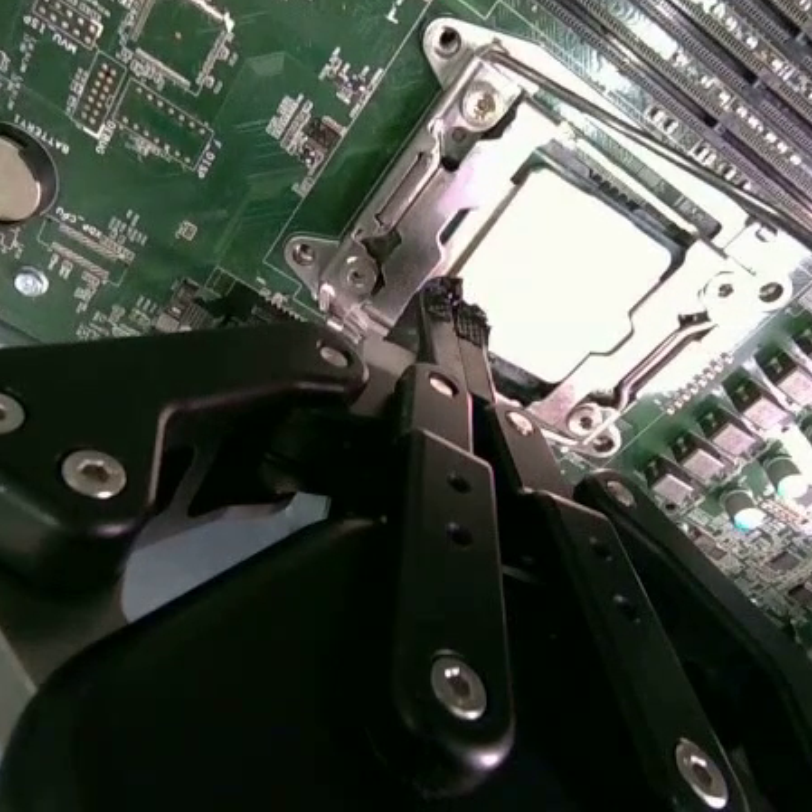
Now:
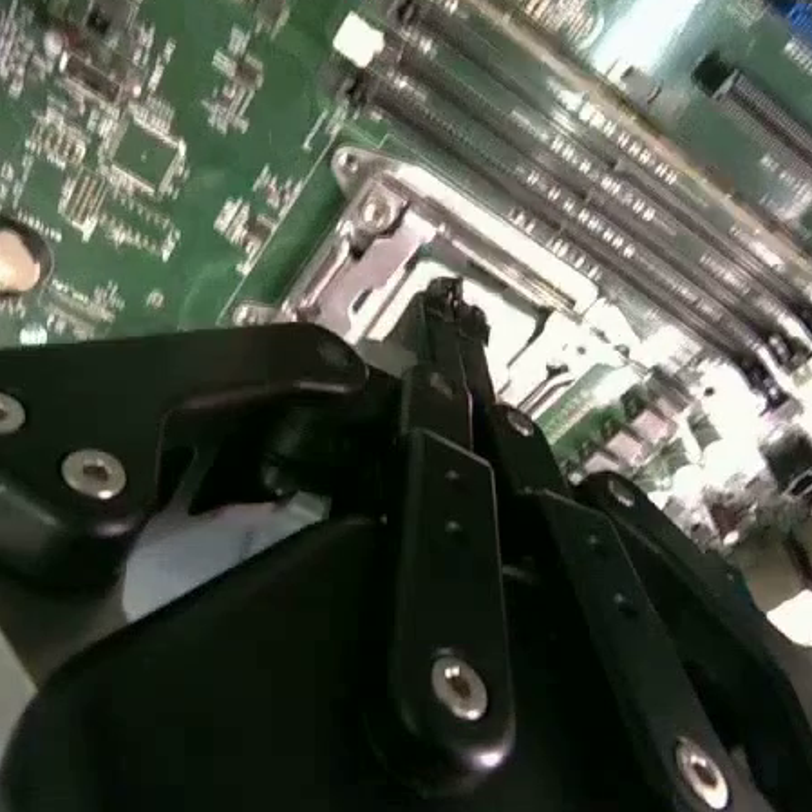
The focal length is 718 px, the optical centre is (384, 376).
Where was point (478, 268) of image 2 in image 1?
[603, 182]
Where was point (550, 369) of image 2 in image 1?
[682, 318]
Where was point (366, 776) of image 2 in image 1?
on the gripper
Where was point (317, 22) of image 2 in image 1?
out of view
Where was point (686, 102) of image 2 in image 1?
out of view
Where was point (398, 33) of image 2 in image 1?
out of view
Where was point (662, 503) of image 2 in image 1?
[802, 488]
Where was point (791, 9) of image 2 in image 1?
out of view
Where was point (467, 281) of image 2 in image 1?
[590, 197]
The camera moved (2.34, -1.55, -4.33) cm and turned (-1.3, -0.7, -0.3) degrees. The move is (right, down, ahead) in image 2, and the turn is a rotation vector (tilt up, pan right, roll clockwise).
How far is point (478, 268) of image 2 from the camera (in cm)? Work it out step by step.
Same point in image 1: (603, 182)
Lens distortion: small
Corrected for the turn = (603, 182) rotated by (1.3, 0.7, 0.3) degrees = (615, 165)
Parallax in x = 615 − 478 = 137 px
Pixels from centre = 615 − 384 = 231 px
Depth = (focal length × move right − pixels from centre × move ahead) ÷ parallax = (718 × 2.34 − 231 × (-4.33)) ÷ 137 = (1680.12 − (-1000.23)) ÷ 137 = 2680.35 ÷ 137 = 19.6 cm
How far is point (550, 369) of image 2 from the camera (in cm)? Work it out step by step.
Same point in image 1: (682, 318)
Lens distortion: small
Corrected for the turn = (682, 318) rotated by (1.3, 0.7, 0.3) degrees = (693, 303)
Parallax in x = 693 − 550 = 143 px
Pixels from centre = 693 − 384 = 309 px
Depth = (focal length × move right − pixels from centre × move ahead) ÷ parallax = (718 × 2.34 − 309 × (-4.33)) ÷ 143 = (1680.12 − (-1337.97)) ÷ 143 = 3018.09 ÷ 143 = 21.1 cm
